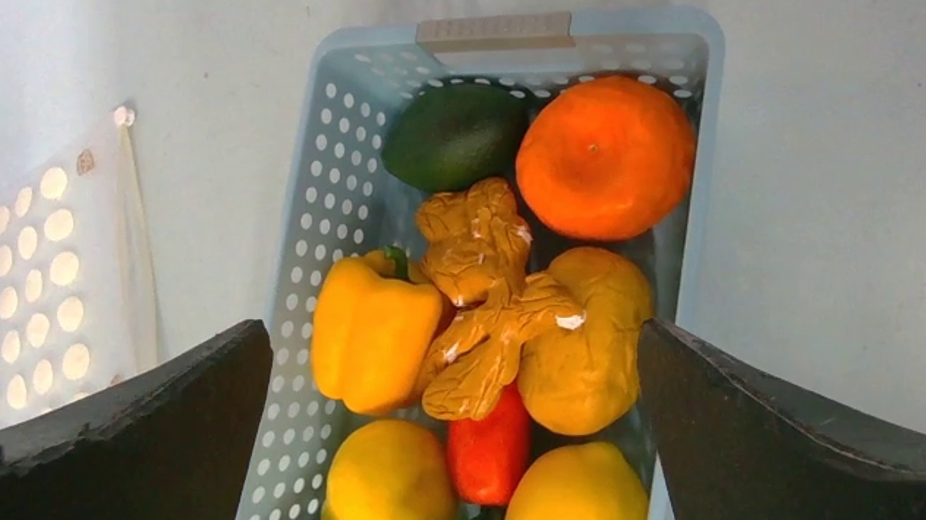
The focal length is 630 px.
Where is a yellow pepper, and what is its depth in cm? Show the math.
Location: (378, 311)
Edges: (351, 409), (396, 247)
Size in pixels = sqrt((396 - 351)**2 + (409 - 247)**2) = 168 px
Actual size ~ 8.8 cm
Distance from the camera = focal length * actual size / size in pixels = 630 * 8.8 / 168 = 33.0 cm
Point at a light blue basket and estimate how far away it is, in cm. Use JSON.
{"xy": [538, 53], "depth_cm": 29.7}
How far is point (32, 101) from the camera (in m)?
0.601
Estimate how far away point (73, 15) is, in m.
0.591
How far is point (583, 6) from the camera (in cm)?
36.4
